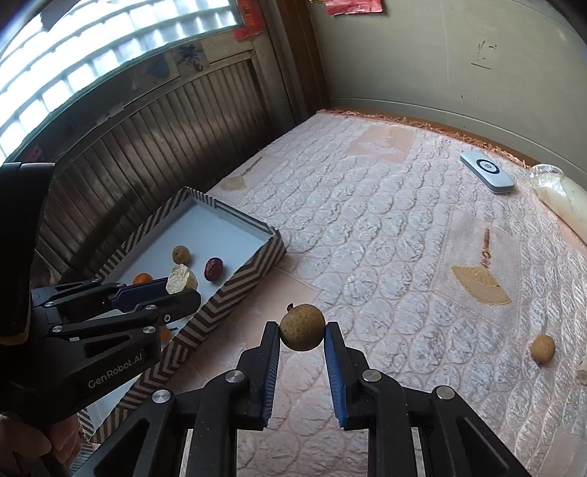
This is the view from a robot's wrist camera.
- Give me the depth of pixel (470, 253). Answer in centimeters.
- 21.2 centimeters.
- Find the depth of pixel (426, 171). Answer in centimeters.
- 31.7 centimeters.
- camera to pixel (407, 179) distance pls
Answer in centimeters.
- 31.2 centimeters.
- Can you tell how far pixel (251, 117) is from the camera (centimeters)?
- 57.2 centimeters.
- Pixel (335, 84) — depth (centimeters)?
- 65.0 centimeters.
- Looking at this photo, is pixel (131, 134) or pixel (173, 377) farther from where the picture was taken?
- Pixel (131, 134).
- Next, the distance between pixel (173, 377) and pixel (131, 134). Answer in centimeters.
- 41.7 centimeters.
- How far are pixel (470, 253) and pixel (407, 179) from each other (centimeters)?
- 14.4 centimeters.
